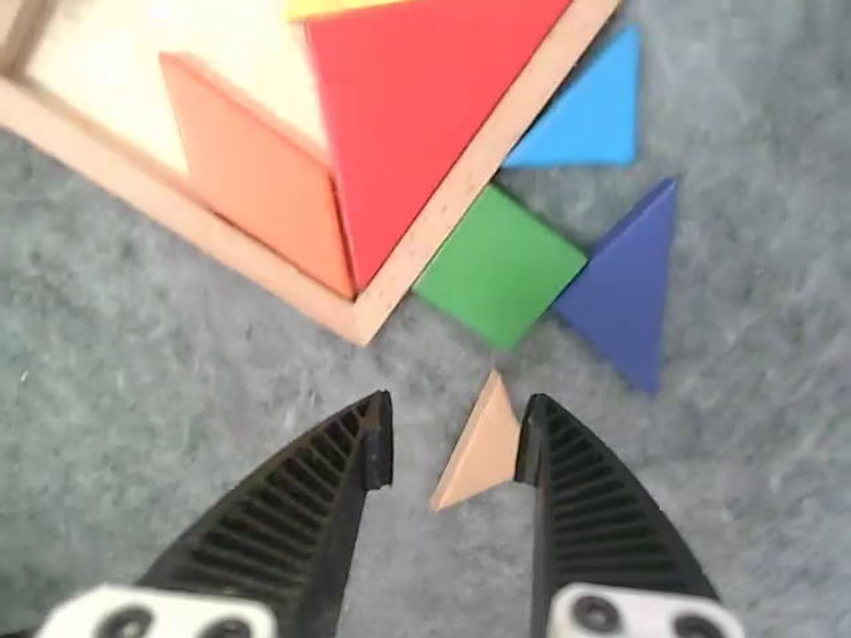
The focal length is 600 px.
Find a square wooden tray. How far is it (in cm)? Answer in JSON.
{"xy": [423, 242], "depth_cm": 16.5}
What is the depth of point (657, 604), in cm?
7.5
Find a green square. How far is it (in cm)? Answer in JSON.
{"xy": [499, 263], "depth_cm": 16.8}
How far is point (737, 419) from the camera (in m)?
0.200
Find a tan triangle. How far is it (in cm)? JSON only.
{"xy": [482, 445], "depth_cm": 19.2}
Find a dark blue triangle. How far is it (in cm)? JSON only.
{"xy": [625, 285], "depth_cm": 17.5}
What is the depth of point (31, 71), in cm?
15.2
